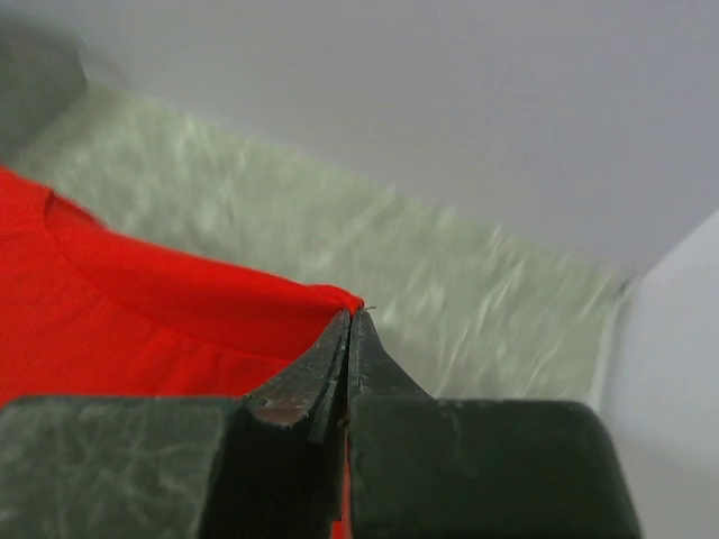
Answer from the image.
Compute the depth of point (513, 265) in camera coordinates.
64.1 centimeters
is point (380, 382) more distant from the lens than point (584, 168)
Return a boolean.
false
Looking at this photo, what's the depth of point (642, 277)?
58.4 centimeters
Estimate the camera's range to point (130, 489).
3.0 centimeters
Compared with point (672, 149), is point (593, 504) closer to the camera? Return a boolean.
true
